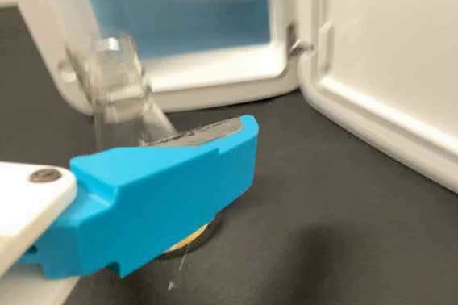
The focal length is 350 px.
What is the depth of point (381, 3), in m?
0.246
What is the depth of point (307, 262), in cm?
22.0
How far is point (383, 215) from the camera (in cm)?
24.4
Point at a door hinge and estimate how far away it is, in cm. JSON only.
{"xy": [296, 47], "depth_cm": 34.1}
